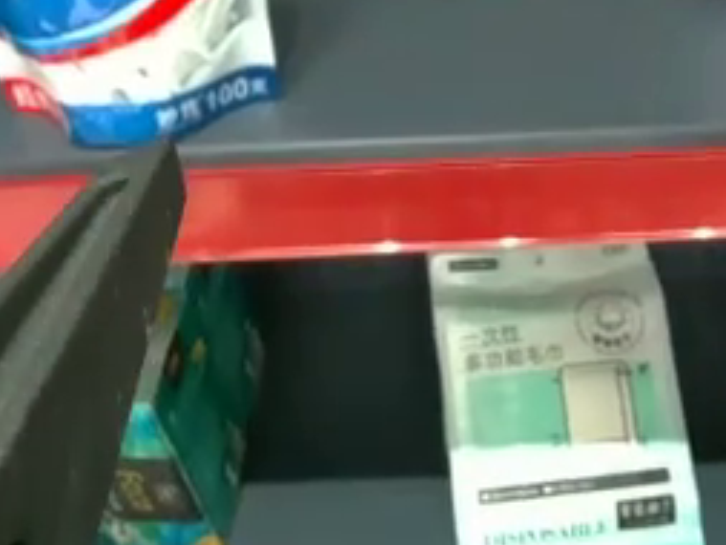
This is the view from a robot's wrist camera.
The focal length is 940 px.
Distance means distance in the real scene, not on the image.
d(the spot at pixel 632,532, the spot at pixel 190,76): 0.460 m
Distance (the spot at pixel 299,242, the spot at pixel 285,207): 0.017 m
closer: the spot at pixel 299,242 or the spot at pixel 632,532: the spot at pixel 299,242
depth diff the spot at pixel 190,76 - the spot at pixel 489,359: -0.318 m
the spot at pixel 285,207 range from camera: 0.401 m
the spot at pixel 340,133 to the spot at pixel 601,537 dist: 0.404 m
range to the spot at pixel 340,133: 0.400 m
